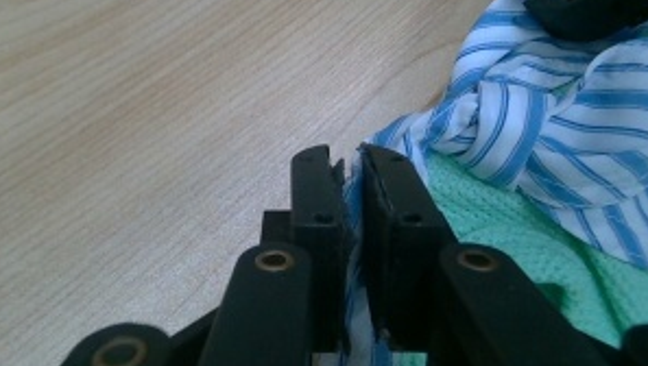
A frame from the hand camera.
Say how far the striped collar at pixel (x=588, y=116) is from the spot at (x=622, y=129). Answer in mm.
Around 6 mm.
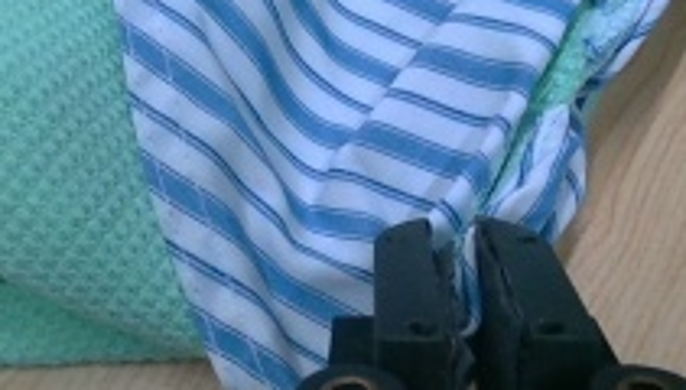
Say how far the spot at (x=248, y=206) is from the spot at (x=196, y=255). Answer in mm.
Around 10 mm.
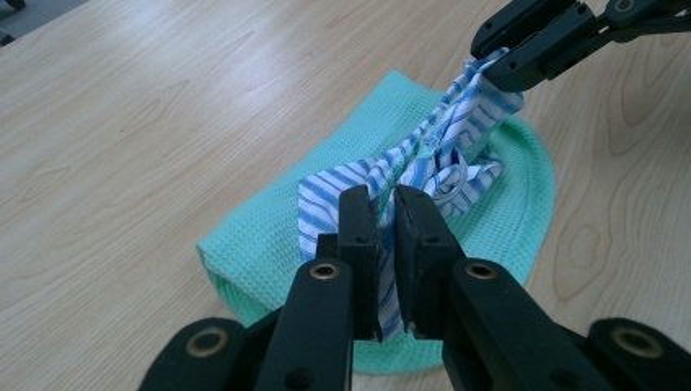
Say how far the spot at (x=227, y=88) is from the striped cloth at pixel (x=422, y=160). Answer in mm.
Around 175 mm.
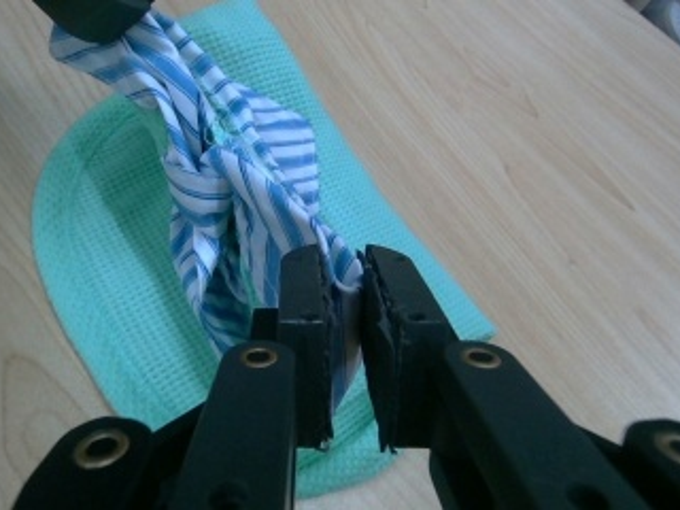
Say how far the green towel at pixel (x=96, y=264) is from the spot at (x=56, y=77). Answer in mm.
Around 96 mm.
